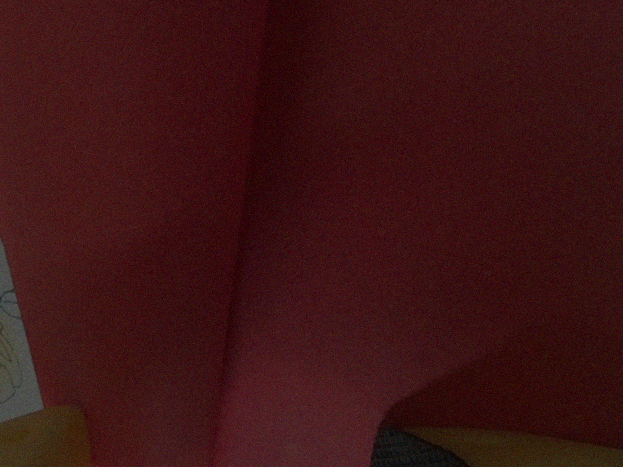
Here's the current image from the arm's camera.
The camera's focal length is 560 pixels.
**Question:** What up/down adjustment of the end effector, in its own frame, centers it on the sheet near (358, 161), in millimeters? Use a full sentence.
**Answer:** Seen from the wrist camera, the sheet near (358, 161) sits off the gripper axis vertically, at 51 millimeters up.

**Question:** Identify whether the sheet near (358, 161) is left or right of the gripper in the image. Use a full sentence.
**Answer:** With the gripper as reference, the sheet near (358, 161) sits to the right.

